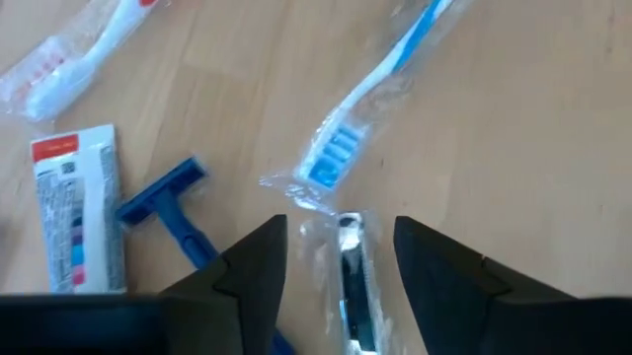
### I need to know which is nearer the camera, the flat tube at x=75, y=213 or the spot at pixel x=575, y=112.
flat tube at x=75, y=213

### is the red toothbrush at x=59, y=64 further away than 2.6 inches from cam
Yes

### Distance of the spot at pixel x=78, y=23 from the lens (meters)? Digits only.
0.155

